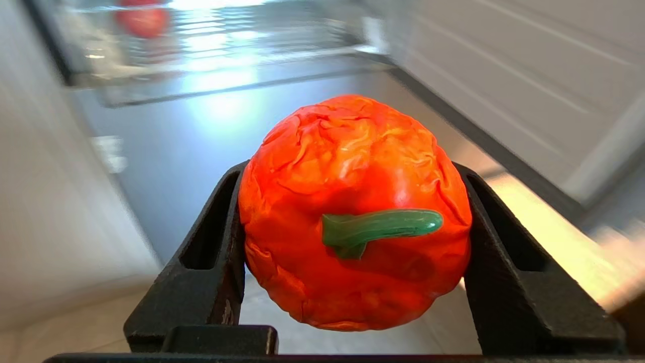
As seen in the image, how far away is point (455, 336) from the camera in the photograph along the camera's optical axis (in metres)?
1.02

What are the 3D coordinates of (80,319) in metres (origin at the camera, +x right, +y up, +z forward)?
(-0.752, -0.430, 1.004)

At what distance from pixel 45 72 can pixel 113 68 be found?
119 millimetres

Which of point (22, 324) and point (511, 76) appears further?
point (22, 324)

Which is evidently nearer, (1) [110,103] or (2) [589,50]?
(2) [589,50]

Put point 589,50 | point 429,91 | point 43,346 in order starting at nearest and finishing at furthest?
point 589,50 → point 429,91 → point 43,346

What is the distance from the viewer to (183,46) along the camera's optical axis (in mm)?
615

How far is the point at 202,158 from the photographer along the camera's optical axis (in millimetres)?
727

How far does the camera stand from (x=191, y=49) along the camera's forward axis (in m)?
0.62

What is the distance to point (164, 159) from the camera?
690mm

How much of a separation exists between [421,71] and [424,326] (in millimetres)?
836

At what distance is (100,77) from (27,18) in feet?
0.42

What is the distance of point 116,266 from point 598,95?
3.781ft

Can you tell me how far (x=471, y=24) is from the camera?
1.399 feet

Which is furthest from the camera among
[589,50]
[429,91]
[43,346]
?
[43,346]

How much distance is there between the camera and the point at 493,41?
0.41m

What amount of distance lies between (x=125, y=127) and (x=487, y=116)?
62.1 cm

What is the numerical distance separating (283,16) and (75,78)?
395 millimetres

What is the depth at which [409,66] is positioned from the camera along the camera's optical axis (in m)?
0.55

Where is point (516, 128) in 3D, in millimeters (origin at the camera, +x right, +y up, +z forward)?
(245, 67, 411)

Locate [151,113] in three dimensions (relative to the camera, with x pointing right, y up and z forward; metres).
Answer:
(-0.324, 0.129, 0.615)

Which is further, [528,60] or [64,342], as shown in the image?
[64,342]

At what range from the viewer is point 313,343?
3.218ft
